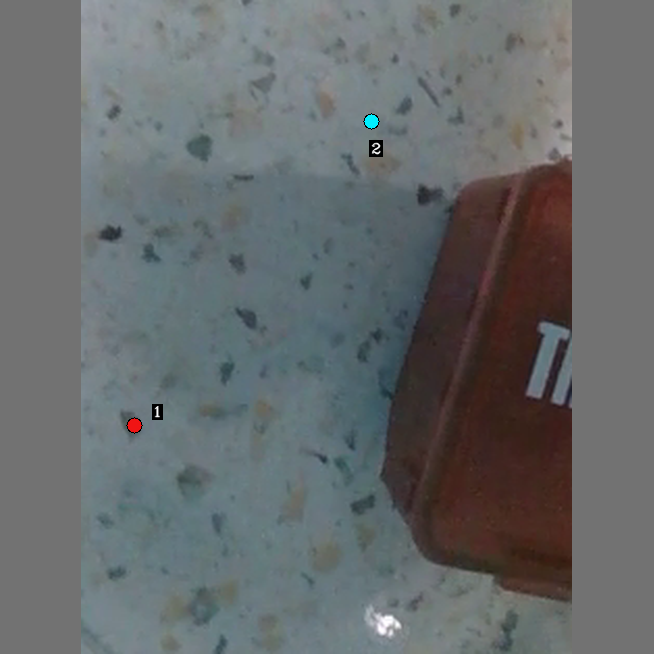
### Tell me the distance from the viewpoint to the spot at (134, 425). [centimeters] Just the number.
9.1

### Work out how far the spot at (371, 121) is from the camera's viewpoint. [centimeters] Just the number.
9.2

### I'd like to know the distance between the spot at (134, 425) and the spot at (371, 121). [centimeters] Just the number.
4.2

